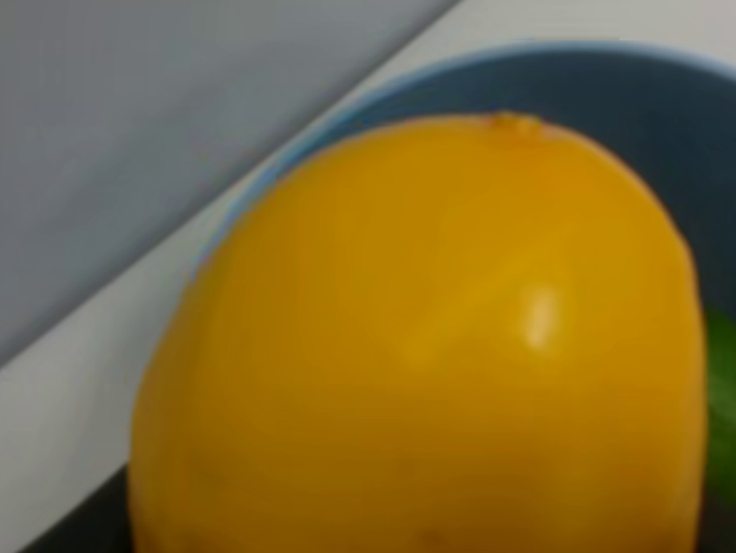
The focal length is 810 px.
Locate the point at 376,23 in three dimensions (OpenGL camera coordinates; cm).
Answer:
(0.3, 10.5, -33.9)

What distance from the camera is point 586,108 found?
226 millimetres

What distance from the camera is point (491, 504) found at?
67 mm

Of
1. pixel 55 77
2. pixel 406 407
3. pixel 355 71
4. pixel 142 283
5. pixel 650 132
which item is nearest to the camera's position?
pixel 406 407

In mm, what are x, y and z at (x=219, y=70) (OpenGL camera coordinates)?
(-56, 78, -310)

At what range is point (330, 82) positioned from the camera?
343 millimetres

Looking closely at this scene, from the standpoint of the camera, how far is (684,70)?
207 millimetres

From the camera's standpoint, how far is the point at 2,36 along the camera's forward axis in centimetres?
24.1

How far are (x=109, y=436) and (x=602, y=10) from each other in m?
0.243

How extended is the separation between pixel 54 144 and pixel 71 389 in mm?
87

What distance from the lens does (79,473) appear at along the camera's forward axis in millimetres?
282

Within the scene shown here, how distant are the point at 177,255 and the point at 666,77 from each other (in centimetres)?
18.3

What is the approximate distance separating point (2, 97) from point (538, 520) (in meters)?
0.237

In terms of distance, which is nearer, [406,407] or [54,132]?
[406,407]

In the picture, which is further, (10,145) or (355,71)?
(355,71)

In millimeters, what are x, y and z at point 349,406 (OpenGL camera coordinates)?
(-2, -11, -66)

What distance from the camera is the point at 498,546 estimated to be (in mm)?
68

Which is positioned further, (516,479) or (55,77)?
(55,77)

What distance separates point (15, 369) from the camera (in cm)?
29.9

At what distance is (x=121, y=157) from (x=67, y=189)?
0.88 inches

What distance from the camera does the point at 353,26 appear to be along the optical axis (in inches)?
13.14

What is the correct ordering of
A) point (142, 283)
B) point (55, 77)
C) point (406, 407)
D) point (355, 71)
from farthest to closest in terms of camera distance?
point (355, 71) → point (142, 283) → point (55, 77) → point (406, 407)

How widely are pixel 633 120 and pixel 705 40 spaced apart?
0.109 metres
